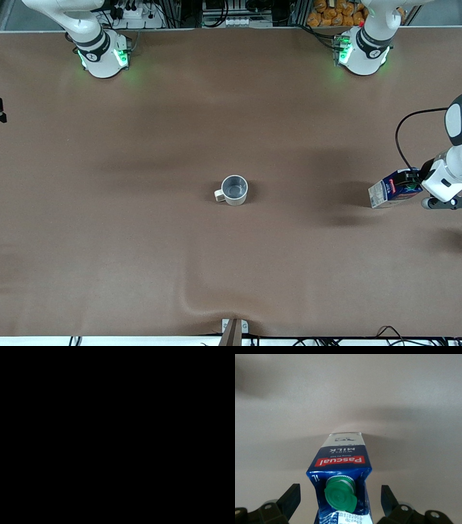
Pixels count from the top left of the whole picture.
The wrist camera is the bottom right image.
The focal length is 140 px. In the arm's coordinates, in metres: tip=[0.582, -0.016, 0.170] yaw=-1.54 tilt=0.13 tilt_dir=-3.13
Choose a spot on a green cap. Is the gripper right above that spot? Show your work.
Green cap: pixel (340, 495)
Where the gripper would land: (340, 492)
Error right in the image ~ 0.001 m
Error up in the image ~ 0.015 m (as if seen from straight overhead; perspective puts the point's pixel below the landing spot)
Image right, in the arm's axes = (cos(yaw), sin(yaw)) = (cos(-1.54), sin(-1.54)) = (0.031, -1.000)
Image up, in the arm's axes = (-sin(yaw), cos(yaw)) = (1.000, 0.031)
Move = error right * image right + error up * image up = 0.001 * (0.031, -1.000) + 0.015 * (1.000, 0.031) = (0.015, -0.001) m
New position = tip + move = (0.582, -0.016) + (0.015, -0.001) = (0.597, -0.017) m
Distance to move = sqrt(0.015**2 + (-0.001)**2) = 0.015 m
Lined up (within 0.02 m)? 0.015 < 0.02, so yes
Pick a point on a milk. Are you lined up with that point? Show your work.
Milk: pixel (341, 471)
Where the gripper would land: (340, 492)
Error right in the image ~ 0.002 m
Error up in the image ~ 0.035 m
Image right, in the arm's axes = (cos(yaw), sin(yaw)) = (cos(-1.54), sin(-1.54)) = (0.031, -1.000)
Image up, in the arm's axes = (-sin(yaw), cos(yaw)) = (1.000, 0.031)
Move = error right * image right + error up * image up = 0.002 * (0.031, -1.000) + 0.035 * (1.000, 0.031) = (0.035, -0.001) m
New position = tip + move = (0.582, -0.016) + (0.035, -0.001) = (0.617, -0.017) m
Distance to move = sqrt(0.035**2 + (-0.001)**2) = 0.035 m
Lined up (within 0.02 m)? 0.035 >= 0.02, so no
